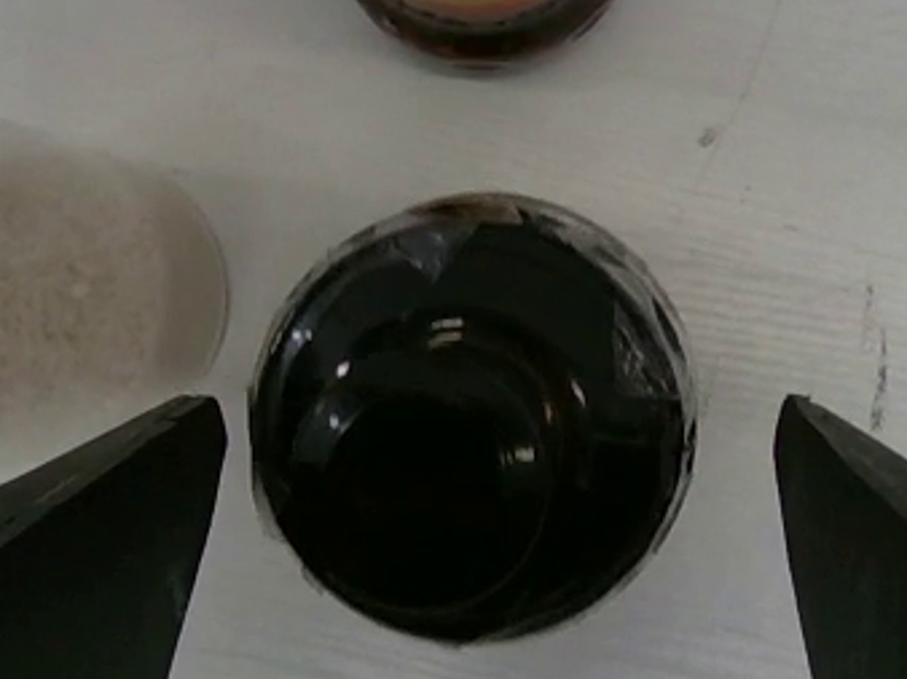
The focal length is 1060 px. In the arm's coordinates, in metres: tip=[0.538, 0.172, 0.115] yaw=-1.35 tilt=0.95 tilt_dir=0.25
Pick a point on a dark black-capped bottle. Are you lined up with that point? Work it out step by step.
Dark black-capped bottle: pixel (470, 422)
Going straight down, the gripper lands at: (495, 422)
Error right in the image ≈ 0.000 m
Error up in the image ≈ 0.002 m
Image right, in the arm's axes = (cos(yaw), sin(yaw)) = (cos(-1.35), sin(-1.35)) = (0.219, -0.976)
Image up, in the arm's axes = (-sin(yaw), cos(yaw)) = (0.976, 0.219)
Move = error right × image right + error up × image up = 0.000 × (0.219, -0.976) + 0.002 × (0.976, 0.219) = (0.002, 0.000) m
Target = tip + move = (0.538, 0.172) + (0.002, 0.000) = (0.540, 0.172) m
Distance to move = √(0.002² + 0.000²) = 0.002 m
Lined up (within 0.02 m)? 0.002 < 0.02, so yes
